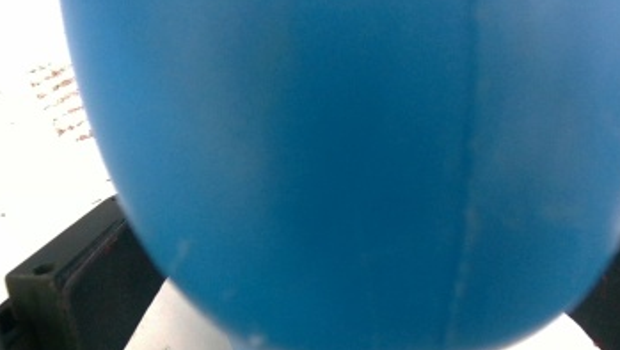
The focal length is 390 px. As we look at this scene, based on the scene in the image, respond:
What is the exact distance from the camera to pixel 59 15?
0.857 feet

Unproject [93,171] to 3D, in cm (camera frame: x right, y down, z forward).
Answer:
(-11.1, -0.2, 19.7)

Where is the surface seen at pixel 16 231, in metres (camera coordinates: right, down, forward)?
(-0.136, 0.026, 0.177)

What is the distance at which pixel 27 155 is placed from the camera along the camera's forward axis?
0.200 m

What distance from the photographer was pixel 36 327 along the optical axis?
0.061 meters

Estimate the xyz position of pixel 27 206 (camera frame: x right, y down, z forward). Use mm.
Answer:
(-136, 15, 184)

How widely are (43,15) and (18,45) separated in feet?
0.103

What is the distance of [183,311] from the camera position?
0.164 metres

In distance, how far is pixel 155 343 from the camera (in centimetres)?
15.6

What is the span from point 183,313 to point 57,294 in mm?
114

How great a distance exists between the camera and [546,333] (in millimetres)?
170

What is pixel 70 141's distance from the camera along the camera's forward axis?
20.6 centimetres

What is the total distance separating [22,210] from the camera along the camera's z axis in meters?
0.183

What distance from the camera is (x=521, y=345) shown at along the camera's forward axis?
166 mm

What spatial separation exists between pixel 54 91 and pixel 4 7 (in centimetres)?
9.4
